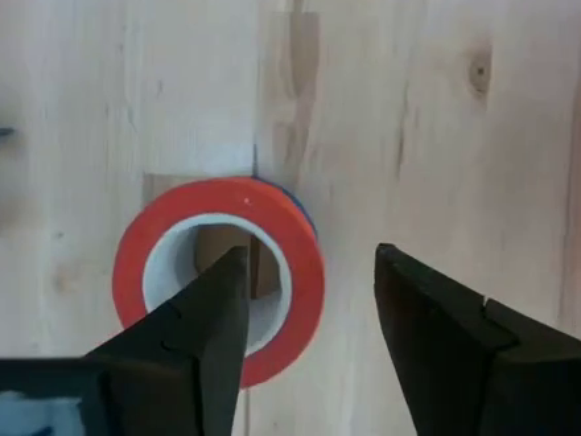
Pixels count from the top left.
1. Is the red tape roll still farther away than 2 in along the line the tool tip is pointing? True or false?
false
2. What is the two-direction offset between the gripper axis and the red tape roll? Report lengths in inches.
left by 0.8 in, up by 0.5 in
